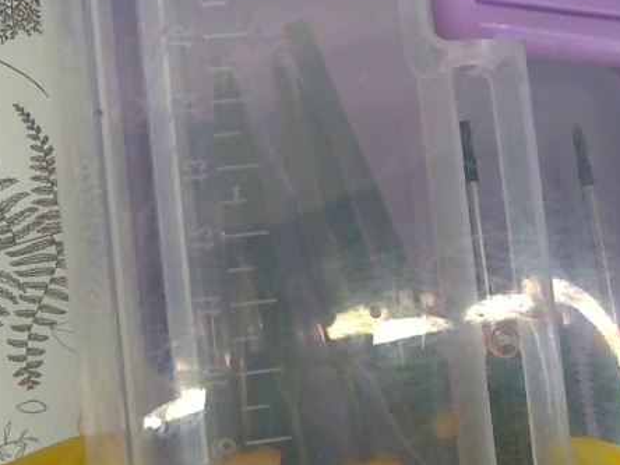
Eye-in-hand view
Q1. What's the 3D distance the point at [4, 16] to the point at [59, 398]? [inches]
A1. About 5in.

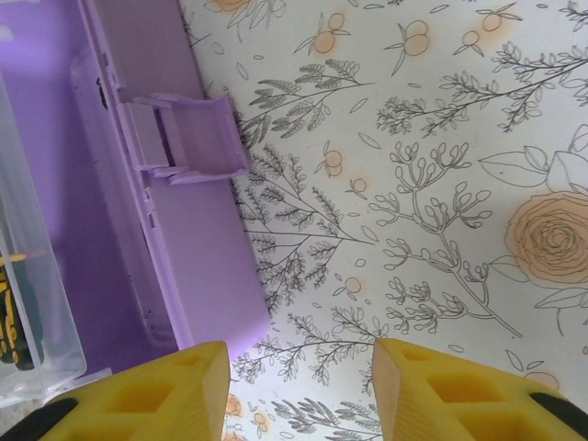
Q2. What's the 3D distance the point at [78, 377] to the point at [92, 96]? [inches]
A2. About 8in.

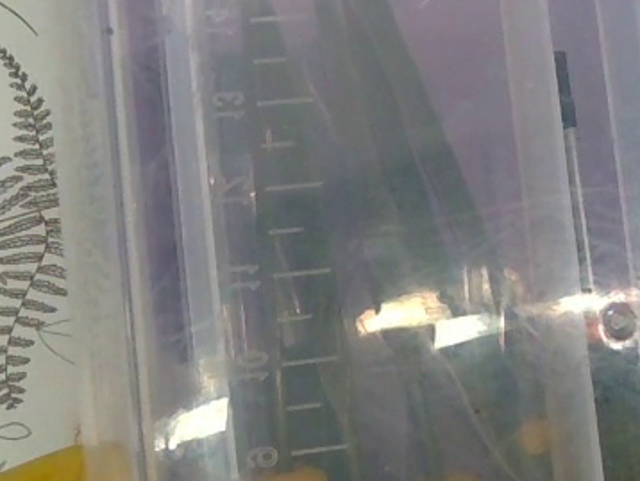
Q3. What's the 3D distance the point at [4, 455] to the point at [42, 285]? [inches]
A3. About 2in.

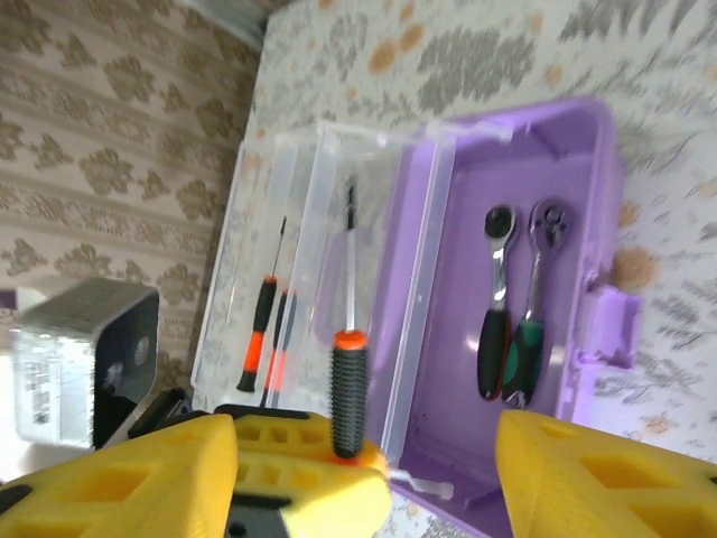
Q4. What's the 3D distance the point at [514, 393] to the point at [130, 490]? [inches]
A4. About 11in.

